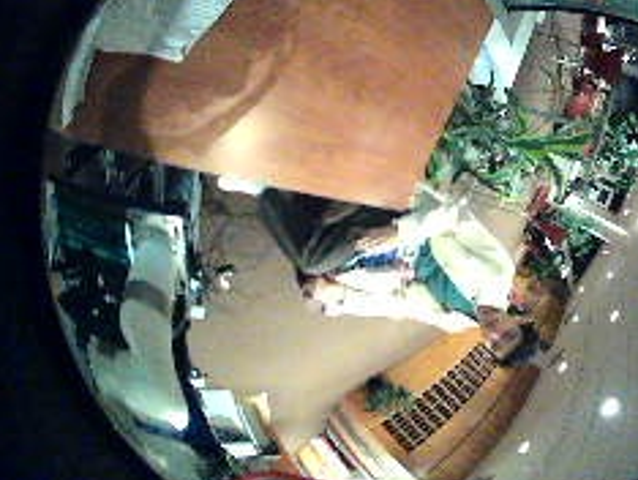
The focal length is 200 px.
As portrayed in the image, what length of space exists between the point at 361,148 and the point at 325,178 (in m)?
0.09

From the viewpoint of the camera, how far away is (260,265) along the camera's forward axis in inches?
55.71

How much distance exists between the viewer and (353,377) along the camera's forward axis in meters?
3.37

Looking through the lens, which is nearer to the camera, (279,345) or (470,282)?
(470,282)

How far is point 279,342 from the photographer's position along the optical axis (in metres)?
1.97

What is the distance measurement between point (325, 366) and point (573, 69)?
6579mm

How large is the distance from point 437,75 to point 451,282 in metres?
0.74

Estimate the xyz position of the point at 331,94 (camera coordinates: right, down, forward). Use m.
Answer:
(0.002, -0.226, 0.281)

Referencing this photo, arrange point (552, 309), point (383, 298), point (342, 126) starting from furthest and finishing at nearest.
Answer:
point (552, 309) → point (383, 298) → point (342, 126)

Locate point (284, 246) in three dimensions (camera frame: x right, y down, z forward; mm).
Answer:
(-128, 26, 815)

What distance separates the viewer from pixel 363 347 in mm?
2827

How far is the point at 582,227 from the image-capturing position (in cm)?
174.1

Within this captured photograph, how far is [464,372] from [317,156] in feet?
18.32

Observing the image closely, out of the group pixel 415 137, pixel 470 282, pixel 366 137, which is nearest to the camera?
pixel 366 137

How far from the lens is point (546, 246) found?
3193 mm

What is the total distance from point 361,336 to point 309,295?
206.0 cm

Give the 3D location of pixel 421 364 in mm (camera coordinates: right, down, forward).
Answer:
(1949, 2878, 3910)

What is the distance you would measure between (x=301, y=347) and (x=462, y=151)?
2282mm

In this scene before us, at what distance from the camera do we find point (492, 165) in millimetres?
660

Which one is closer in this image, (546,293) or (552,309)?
(552,309)

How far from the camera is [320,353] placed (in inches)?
94.21

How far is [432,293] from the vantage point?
77.6 centimetres

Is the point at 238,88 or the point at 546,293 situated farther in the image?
the point at 546,293
